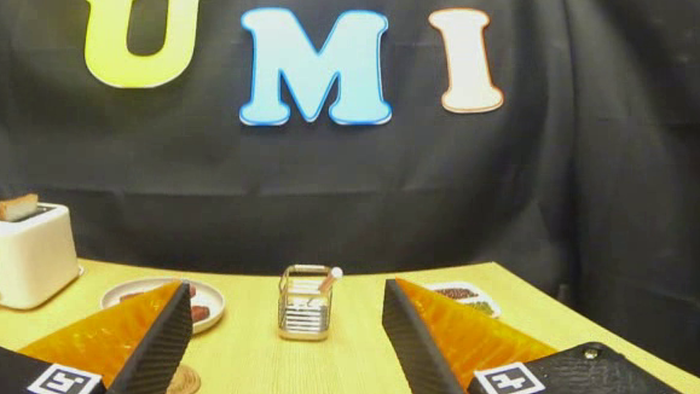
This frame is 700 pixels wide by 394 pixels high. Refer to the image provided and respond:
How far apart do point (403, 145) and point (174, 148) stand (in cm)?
49.7

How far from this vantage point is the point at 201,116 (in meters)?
0.793

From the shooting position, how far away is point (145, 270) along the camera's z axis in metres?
0.695

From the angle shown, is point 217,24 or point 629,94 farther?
point 217,24

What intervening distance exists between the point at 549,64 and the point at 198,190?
0.886 m

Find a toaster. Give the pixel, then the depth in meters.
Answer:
(21, 253), 0.454 meters

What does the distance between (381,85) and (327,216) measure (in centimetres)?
34.3

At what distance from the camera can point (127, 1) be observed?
0.731 m

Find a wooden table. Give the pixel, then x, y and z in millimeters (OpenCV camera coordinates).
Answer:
(255, 393), at (-93, 259, 386)

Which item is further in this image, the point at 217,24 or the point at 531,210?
the point at 531,210

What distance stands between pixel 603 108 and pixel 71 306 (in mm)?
1099

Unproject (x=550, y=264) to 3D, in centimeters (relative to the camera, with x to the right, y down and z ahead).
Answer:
(48.6, 20.3, 86.3)

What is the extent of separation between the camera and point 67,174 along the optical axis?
0.778 m

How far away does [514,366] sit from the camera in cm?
8.5

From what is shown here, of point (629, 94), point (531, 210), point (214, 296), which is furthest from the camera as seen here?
point (531, 210)

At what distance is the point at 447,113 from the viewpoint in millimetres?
835

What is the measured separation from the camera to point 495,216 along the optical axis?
0.875 metres

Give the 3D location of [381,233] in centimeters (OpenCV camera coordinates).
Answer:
(6.9, 9.2, 85.4)

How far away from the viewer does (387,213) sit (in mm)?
848
